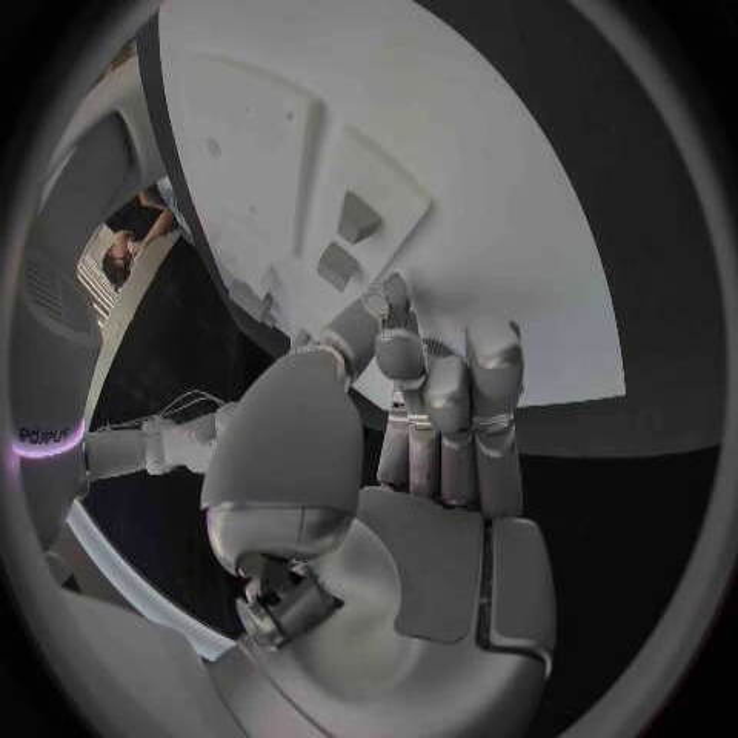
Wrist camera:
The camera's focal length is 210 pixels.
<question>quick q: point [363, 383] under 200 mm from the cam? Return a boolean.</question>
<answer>false</answer>
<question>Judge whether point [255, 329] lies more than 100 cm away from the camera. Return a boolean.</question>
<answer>false</answer>
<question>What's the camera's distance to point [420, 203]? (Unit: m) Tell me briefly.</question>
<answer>Point [420, 203] sits 0.082 m from the camera.</answer>
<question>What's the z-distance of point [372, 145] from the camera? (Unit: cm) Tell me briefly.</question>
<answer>Along the camera's viewing axis, point [372, 145] is 7.6 cm out.</answer>
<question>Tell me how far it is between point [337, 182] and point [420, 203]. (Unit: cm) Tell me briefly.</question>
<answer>The distance from point [337, 182] to point [420, 203] is 4.4 cm.</answer>
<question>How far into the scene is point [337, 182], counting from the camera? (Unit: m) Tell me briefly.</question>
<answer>Point [337, 182] sits 0.091 m from the camera.</answer>
